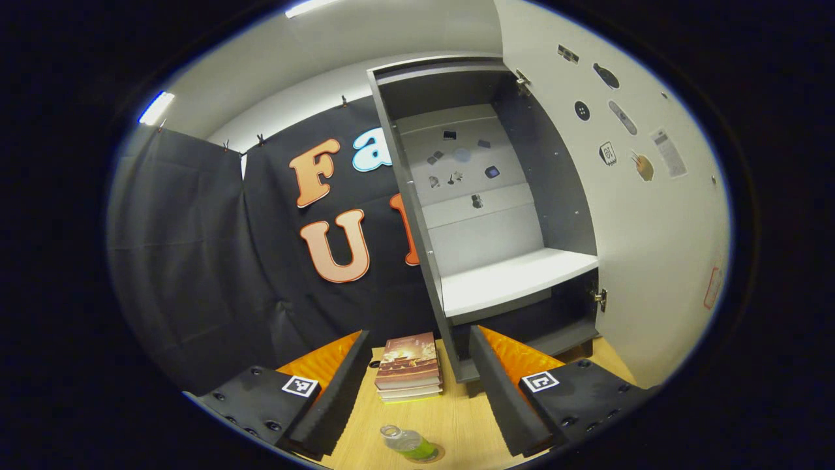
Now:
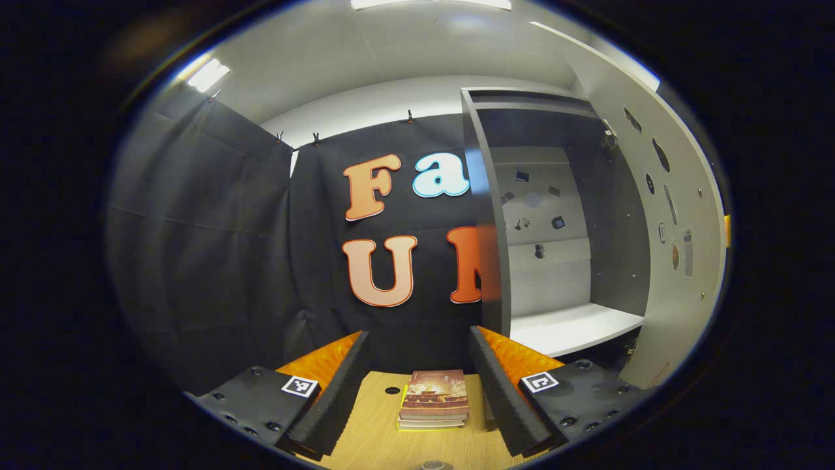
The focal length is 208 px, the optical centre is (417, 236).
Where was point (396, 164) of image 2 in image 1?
[336, 147]
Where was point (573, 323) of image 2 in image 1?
[522, 266]
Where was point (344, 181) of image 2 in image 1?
[290, 172]
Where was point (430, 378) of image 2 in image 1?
[402, 344]
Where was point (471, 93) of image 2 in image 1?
[375, 72]
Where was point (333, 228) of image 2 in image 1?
[289, 217]
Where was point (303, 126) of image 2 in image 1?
[247, 131]
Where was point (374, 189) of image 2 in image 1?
[319, 174]
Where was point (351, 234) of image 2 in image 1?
[305, 219]
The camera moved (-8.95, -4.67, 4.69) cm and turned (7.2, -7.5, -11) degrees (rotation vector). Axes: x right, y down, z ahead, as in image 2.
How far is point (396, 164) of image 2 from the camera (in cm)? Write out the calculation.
In image 1: (336, 147)
Lens distortion: too large to triangulate
Depth ~ 85.2 cm
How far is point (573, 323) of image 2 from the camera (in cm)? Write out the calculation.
In image 1: (522, 266)
Lens distortion: too large to triangulate
Depth ~ 34.1 cm
